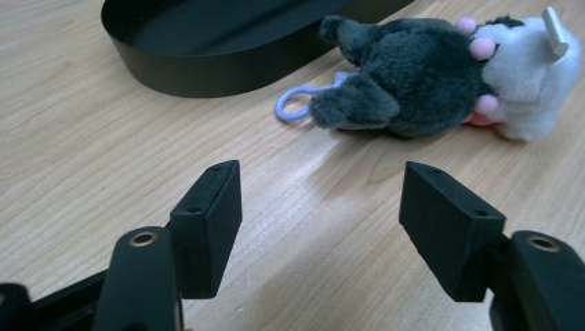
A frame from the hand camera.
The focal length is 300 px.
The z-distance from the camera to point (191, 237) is 69 mm.
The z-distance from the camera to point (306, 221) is 141 mm.
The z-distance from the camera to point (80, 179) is 158 mm.
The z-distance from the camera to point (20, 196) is 153 mm.
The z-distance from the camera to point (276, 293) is 122 mm.
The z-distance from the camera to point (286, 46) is 189 mm.
